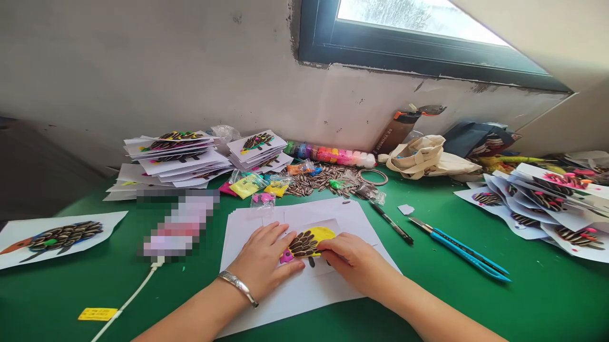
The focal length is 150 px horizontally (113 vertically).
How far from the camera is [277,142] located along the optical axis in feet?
1.407

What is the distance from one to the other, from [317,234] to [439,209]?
1.170ft

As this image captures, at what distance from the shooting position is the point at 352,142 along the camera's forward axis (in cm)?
57.0

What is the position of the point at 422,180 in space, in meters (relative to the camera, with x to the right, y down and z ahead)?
(0.398, 0.042, 0.488)

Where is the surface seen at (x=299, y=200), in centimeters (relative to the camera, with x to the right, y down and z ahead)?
(-0.8, 9.7, 37.0)

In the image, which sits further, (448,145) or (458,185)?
(448,145)

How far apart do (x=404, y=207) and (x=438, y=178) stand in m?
0.262

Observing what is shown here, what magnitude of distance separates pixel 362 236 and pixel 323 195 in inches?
5.82

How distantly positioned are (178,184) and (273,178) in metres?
0.209

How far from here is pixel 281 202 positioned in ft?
1.178

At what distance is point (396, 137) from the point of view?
50.0cm

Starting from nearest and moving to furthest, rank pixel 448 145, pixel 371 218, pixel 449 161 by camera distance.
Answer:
pixel 371 218 → pixel 449 161 → pixel 448 145

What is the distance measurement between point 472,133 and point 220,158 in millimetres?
829

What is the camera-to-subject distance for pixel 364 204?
1.247 ft

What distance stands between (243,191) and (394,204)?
1.289ft

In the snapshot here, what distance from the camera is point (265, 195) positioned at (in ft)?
1.185

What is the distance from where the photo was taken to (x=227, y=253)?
0.259m

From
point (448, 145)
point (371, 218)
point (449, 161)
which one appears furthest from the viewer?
point (448, 145)

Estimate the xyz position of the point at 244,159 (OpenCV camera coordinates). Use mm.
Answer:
(-156, -42, 392)

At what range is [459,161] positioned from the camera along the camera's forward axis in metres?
0.457

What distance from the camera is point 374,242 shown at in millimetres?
297

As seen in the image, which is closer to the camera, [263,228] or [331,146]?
[263,228]
